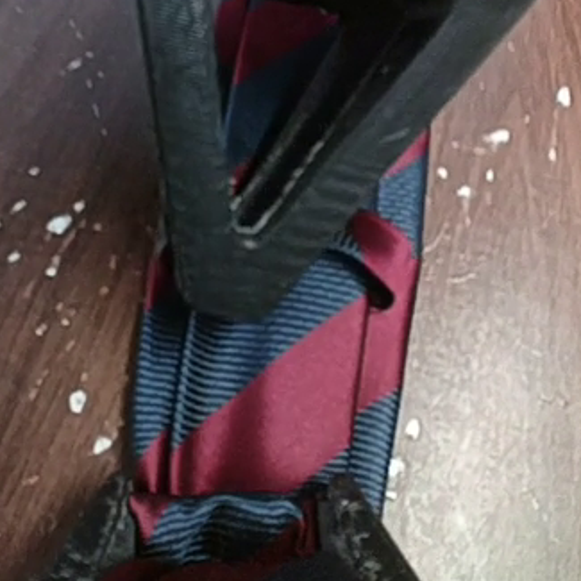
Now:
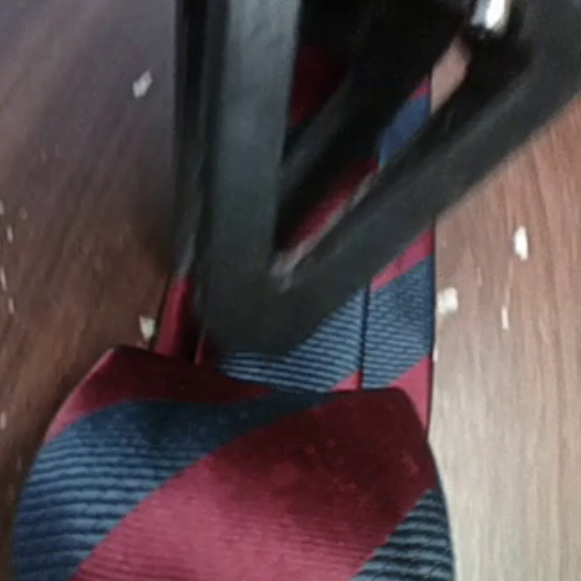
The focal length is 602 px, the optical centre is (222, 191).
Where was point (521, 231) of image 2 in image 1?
[563, 87]
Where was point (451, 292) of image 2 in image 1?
[504, 127]
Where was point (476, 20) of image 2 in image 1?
moved
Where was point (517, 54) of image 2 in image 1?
moved
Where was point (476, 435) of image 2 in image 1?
[533, 246]
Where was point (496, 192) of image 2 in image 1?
[540, 53]
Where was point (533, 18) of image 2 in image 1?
moved
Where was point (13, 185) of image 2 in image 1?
[107, 34]
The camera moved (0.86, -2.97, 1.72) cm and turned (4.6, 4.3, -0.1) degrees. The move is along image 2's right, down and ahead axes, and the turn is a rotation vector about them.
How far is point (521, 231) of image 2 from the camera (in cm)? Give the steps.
Same point in image 1: (563, 87)
Lens distortion: too large to triangulate
Estimated depth ≈ 15.4 cm
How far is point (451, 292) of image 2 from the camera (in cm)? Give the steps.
Same point in image 1: (504, 127)
Lens distortion: too large to triangulate
Estimated depth ≈ 14.0 cm
